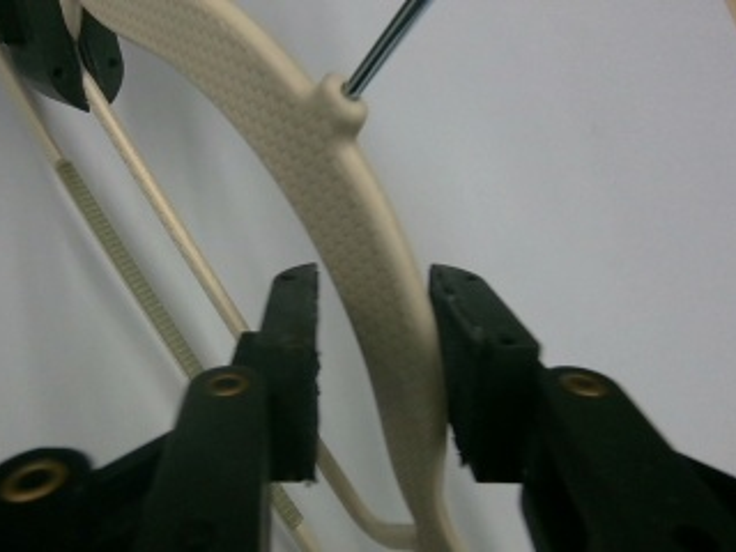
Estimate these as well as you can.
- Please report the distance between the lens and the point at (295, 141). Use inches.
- 3.0 inches.
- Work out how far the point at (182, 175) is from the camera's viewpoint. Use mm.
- 199 millimeters.
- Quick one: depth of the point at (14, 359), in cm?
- 16.3 centimeters.
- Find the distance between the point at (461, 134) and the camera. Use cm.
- 24.9 centimeters.
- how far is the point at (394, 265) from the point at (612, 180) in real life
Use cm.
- 23.2 centimeters.
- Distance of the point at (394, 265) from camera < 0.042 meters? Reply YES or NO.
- NO.
